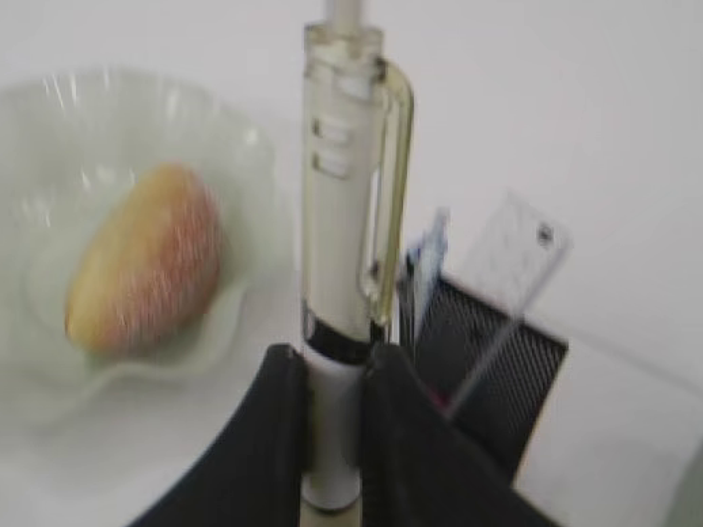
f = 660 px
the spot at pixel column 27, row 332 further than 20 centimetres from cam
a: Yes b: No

a

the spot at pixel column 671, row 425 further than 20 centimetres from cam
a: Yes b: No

a

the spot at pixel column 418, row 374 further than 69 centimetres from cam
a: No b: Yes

a

